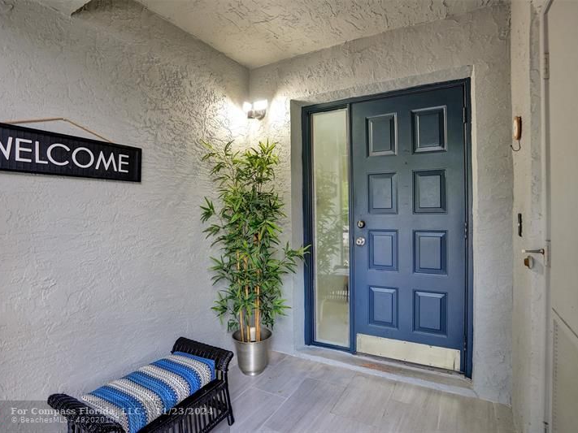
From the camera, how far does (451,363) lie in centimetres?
228

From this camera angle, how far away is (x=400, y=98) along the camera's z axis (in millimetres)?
2385

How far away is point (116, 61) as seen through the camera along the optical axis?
1834 millimetres

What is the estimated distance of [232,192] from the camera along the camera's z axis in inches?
94.0

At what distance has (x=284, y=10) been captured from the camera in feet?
6.68

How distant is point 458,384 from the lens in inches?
83.5

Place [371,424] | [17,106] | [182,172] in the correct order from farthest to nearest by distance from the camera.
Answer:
[182,172] > [371,424] > [17,106]

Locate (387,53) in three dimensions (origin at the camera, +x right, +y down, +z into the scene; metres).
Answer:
(0.72, -1.20, 2.26)

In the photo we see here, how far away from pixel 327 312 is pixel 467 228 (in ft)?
4.36

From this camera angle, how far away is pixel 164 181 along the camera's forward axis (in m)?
2.11

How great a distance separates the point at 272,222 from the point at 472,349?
1702 mm

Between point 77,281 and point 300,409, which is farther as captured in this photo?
point 300,409

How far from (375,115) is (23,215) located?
2.33m

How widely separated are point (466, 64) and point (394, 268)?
1501mm

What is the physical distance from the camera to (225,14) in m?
2.07

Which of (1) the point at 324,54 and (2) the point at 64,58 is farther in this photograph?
(1) the point at 324,54

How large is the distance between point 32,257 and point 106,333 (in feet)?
1.89

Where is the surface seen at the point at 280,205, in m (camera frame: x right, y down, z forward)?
(-0.07, -0.09, 2.58)

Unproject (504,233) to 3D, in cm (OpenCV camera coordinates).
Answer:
(136, 11, 195)

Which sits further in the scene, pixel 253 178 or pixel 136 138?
pixel 253 178

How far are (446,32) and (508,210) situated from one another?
4.11 feet

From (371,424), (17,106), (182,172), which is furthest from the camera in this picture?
(182,172)

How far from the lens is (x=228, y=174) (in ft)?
8.59
